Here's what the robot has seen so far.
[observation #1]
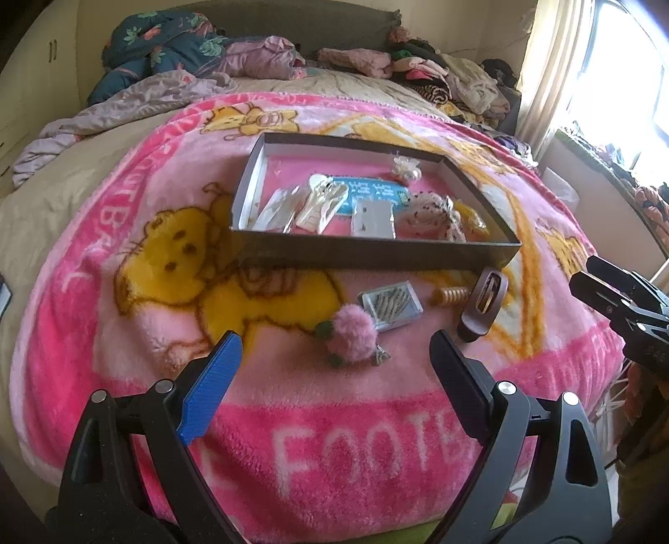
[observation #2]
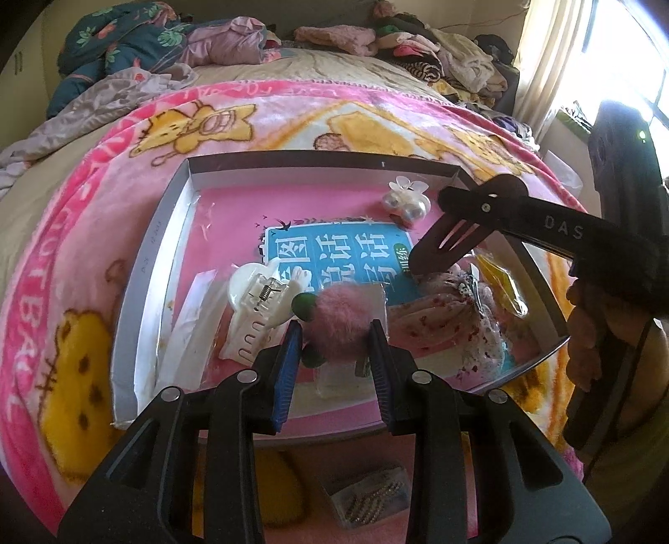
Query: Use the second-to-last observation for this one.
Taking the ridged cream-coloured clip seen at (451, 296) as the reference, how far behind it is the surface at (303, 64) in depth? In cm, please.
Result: About 108.4 cm.
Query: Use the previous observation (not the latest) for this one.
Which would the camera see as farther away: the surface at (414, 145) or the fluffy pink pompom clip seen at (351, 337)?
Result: The surface at (414, 145).
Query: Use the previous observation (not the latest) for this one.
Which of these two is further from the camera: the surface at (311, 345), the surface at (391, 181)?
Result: The surface at (391, 181).
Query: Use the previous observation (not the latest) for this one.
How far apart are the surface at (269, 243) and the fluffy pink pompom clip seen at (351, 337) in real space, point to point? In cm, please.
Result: About 9.3 cm.
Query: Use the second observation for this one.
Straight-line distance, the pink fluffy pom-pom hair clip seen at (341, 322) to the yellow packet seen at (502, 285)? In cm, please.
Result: About 15.0 cm.
